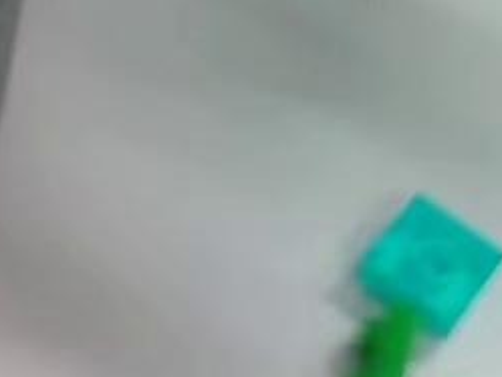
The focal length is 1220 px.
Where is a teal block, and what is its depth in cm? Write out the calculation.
Position in the image: (428, 265)
Endpoints: (384, 234), (472, 298)
Size in the image = sqrt((472 - 384)^2 + (298 - 234)^2) = 109 px
True size ≈ 3.0 cm
Distance = focal length * true size / size in the image = 1220 * 3.0 / 109 = 33.6 cm
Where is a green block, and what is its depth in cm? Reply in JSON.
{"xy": [388, 341], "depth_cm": 30.9}
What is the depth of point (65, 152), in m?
0.33
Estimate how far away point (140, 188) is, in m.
0.33
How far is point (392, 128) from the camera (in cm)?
38.2
